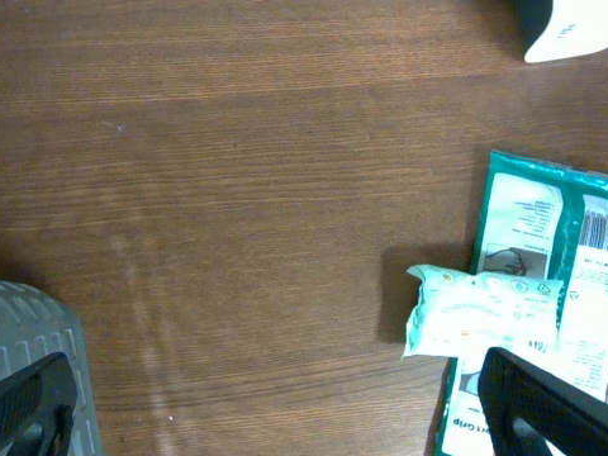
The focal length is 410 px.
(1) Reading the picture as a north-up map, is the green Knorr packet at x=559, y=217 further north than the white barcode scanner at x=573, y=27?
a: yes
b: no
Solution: b
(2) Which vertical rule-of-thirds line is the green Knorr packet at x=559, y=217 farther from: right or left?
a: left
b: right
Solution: a
